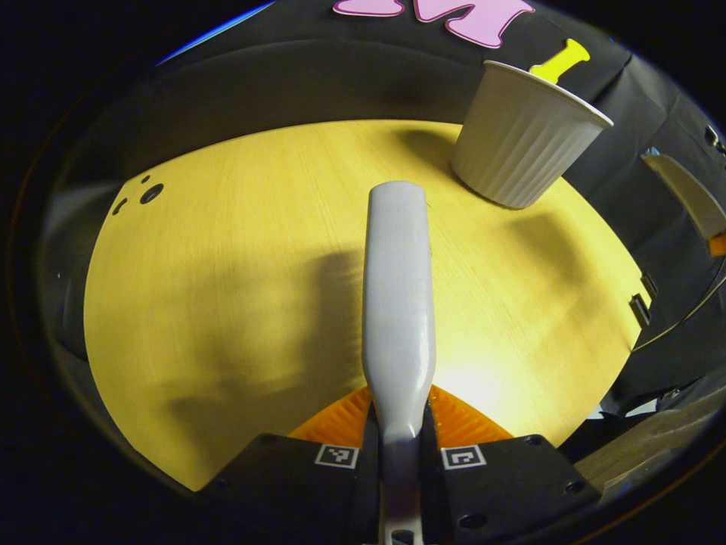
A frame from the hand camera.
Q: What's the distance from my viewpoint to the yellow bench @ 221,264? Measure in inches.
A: 8.2
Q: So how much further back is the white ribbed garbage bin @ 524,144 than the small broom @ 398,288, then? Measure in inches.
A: 3.2
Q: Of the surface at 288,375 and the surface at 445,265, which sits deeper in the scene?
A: surface at 445,265
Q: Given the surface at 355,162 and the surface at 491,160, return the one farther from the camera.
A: surface at 355,162
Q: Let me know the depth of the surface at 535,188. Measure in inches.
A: 9.2
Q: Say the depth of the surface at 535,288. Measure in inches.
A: 8.5
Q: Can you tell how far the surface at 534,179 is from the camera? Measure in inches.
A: 8.7
